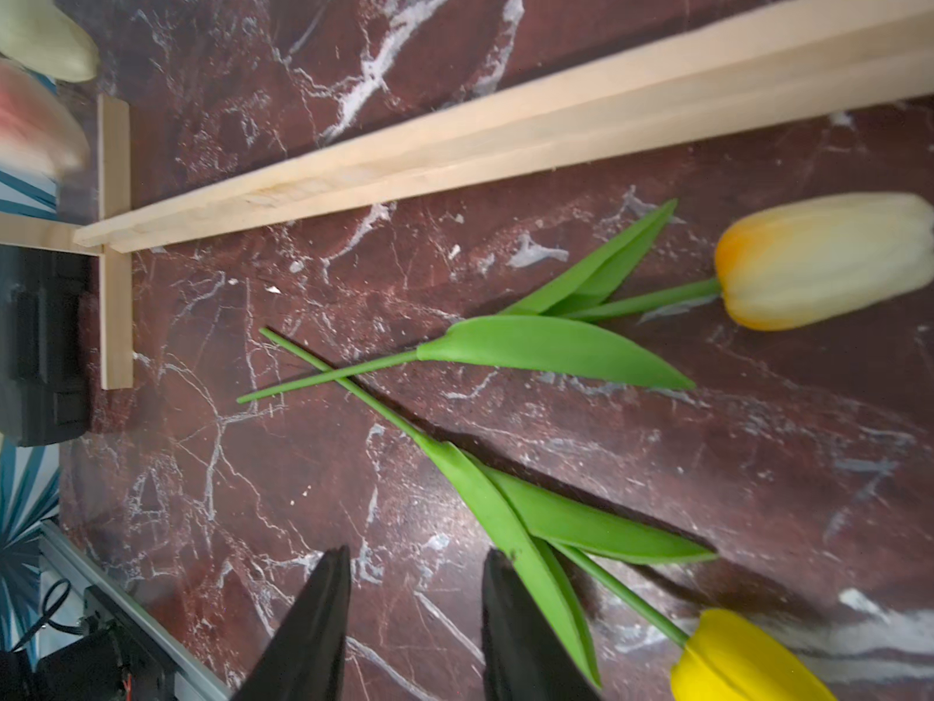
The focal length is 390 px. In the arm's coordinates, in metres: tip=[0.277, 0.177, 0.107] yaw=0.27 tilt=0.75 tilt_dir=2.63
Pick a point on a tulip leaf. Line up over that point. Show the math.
Tulip leaf: pixel (546, 344)
Spot straight below the gripper: (534, 474)
Offset right in the picture: about 0.012 m
Offset up in the picture: about 0.054 m
Picture right, in the arm's axes = (cos(yaw), sin(yaw)) = (cos(0.27), sin(0.27)) = (0.964, 0.267)
Picture up, in the arm's axes = (-sin(yaw), cos(yaw)) = (-0.267, 0.964)
Move = offset right * picture right + offset up * picture up = 0.012 * (0.964, 0.267) + 0.054 * (-0.267, 0.964) = (-0.003, 0.055) m
New position = tip + move = (0.277, 0.177) + (-0.003, 0.055) = (0.274, 0.232) m
Length of the move = sqrt((-0.003)^2 + 0.055^2) = 0.055 m
Lined up before moving (within 0.02 m)? 0.055 >= 0.02, so no
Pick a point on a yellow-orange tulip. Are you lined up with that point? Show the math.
Yellow-orange tulip: pixel (814, 259)
Spot straight below the gripper: (534, 474)
Offset right in the picture: about 0.085 m
Offset up in the picture: about 0.073 m
Picture right, in the arm's axes = (cos(yaw), sin(yaw)) = (cos(0.27), sin(0.27)) = (0.964, 0.267)
Picture up, in the arm's axes = (-sin(yaw), cos(yaw)) = (-0.267, 0.964)
Move = offset right * picture right + offset up * picture up = 0.085 * (0.964, 0.267) + 0.073 * (-0.267, 0.964) = (0.062, 0.093) m
New position = tip + move = (0.277, 0.177) + (0.062, 0.093) = (0.339, 0.270) m
Length of the move = sqrt(0.062^2 + 0.093^2) = 0.112 m
Lined up (within 0.02 m)? 0.112 >= 0.02, so no
